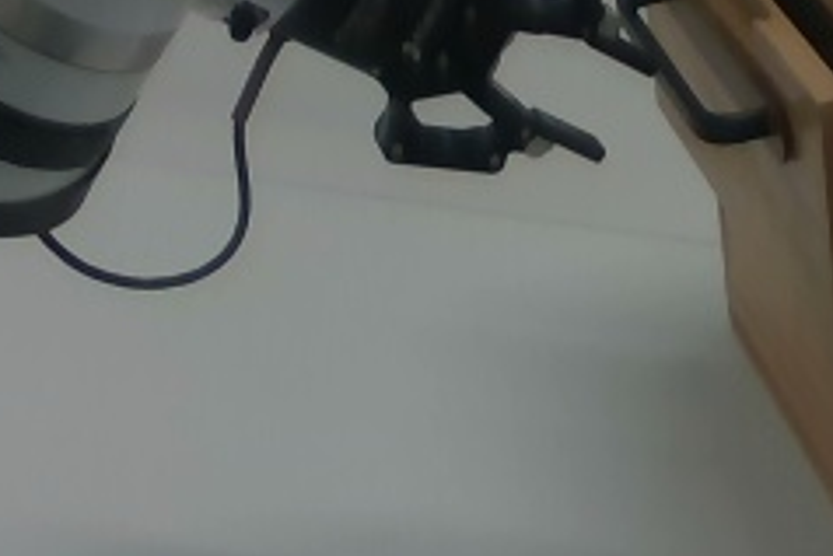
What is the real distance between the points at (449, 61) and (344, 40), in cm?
5.4
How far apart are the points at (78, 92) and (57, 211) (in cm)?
7.3
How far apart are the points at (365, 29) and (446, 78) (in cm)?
5.4
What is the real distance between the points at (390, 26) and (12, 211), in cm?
18.4
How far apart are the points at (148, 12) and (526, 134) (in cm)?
24.1
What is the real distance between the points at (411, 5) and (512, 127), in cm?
9.3
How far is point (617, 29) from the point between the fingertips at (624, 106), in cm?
4.3
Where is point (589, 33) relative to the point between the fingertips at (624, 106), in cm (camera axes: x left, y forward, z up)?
1.7, -3.7, 3.0
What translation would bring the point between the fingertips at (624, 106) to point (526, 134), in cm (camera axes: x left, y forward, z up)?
4.6, -2.2, -1.5
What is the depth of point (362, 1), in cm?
90.7
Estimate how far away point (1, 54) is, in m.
0.786
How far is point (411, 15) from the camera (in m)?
0.917
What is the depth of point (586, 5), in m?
0.970
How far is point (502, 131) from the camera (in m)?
0.990
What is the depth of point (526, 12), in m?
0.953
